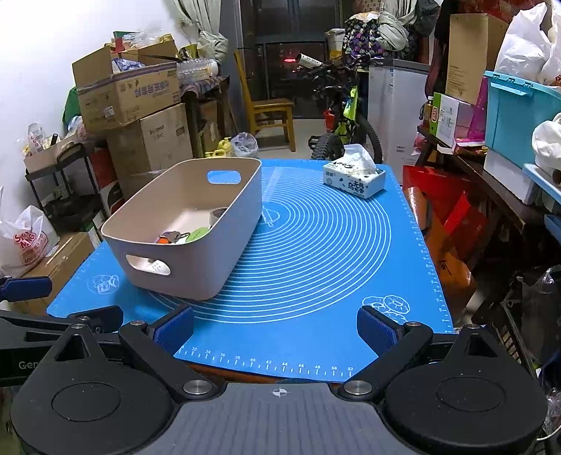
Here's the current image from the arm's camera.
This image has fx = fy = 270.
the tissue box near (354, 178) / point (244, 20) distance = 255.5 cm
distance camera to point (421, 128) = 124.3 cm
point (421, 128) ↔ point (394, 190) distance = 86.5 cm
